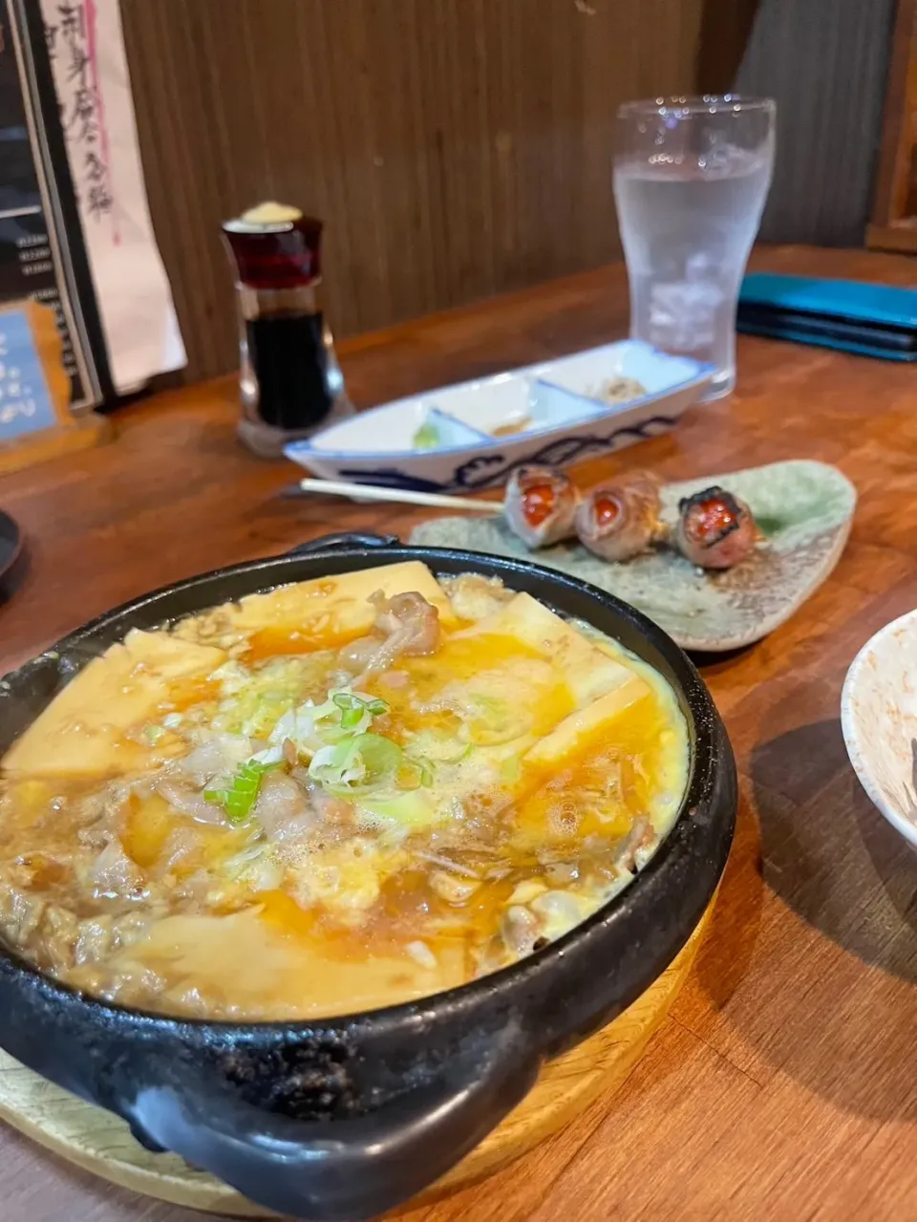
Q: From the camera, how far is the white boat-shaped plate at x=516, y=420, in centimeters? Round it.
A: Maybe 70 cm.
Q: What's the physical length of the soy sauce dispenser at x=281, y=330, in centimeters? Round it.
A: Best guess, 11 cm.
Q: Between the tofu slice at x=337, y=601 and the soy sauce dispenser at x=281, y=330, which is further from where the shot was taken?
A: It's the soy sauce dispenser.
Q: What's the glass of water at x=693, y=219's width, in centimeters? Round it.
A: Something like 7 cm.
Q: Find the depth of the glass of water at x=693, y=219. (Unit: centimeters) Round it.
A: Close to 72 cm.
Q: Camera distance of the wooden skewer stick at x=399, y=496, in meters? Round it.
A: The camera is 0.62 m from the wooden skewer stick at x=399, y=496.
